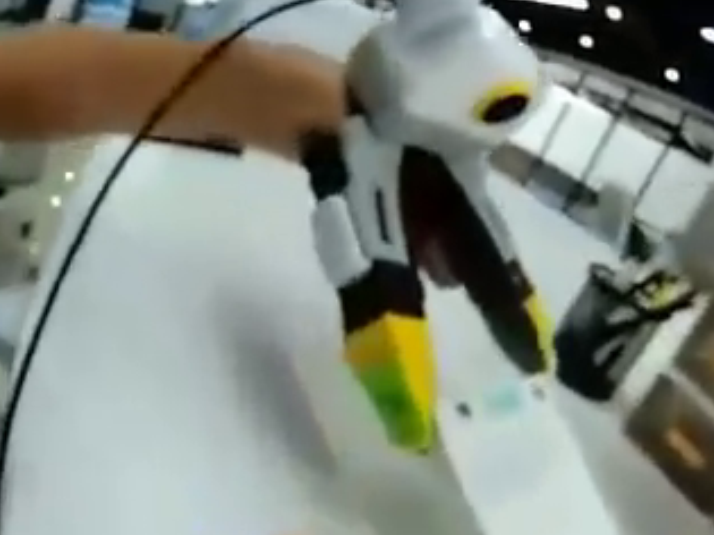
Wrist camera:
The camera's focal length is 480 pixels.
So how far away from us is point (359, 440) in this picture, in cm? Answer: Approximately 23.8 cm.
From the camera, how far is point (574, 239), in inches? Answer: Approximately 39.4 in.
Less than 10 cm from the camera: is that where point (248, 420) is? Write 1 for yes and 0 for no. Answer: 0
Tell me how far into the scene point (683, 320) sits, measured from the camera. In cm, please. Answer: Approximately 76.8 cm.
